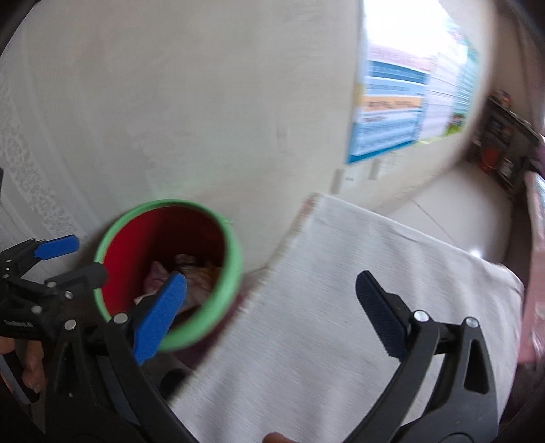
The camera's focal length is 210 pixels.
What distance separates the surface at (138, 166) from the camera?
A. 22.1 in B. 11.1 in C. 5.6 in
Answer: B.
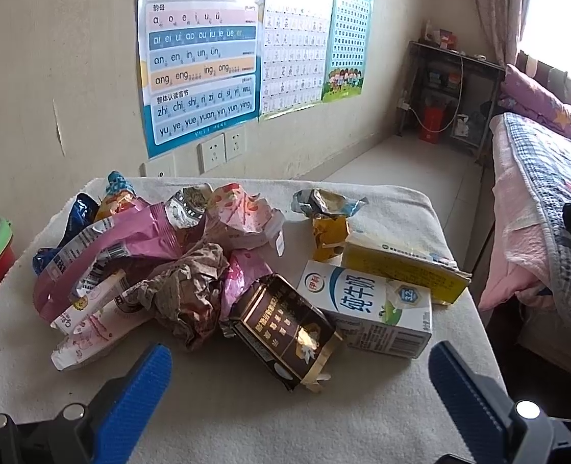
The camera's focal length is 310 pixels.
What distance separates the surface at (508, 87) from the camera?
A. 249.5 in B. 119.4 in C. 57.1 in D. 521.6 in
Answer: C.
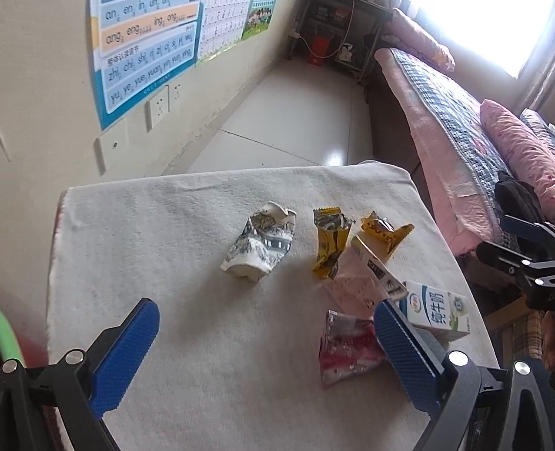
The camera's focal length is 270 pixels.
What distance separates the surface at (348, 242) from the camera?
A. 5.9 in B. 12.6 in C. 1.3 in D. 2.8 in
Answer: B.
